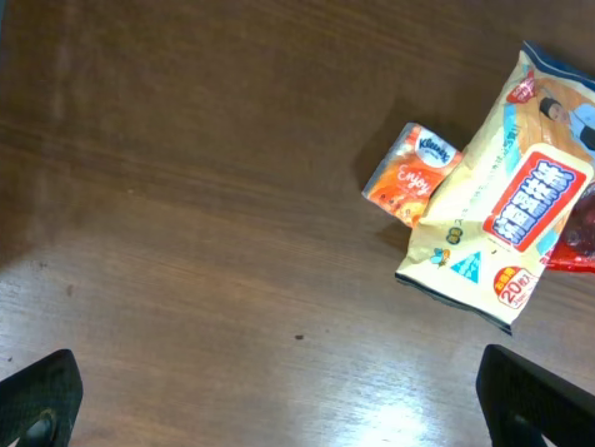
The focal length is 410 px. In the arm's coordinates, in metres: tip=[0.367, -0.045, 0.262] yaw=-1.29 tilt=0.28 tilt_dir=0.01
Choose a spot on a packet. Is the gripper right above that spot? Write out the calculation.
Packet: pixel (565, 125)
Spot straight below the gripper: (258, 206)
Error right in the image ≈ 0.239 m
Error up in the image ≈ 0.073 m
Image right, in the arm's axes = (cos(yaw), sin(yaw)) = (cos(-1.29), sin(-1.29)) = (0.277, -0.961)
Image up, in the arm's axes = (-sin(yaw), cos(yaw)) = (0.961, 0.277)
Move = error right × image right + error up × image up = 0.239 × (0.277, -0.961) + 0.073 × (0.961, 0.277) = (0.136, -0.209) m
Goal = tip + move = (0.367, -0.045) + (0.136, -0.209) = (0.503, -0.254) m
Length of the move = √(0.136² + (-0.209)²) = 0.249 m
Lined up (within 0.02 m)? 0.249 ≥ 0.02, so no
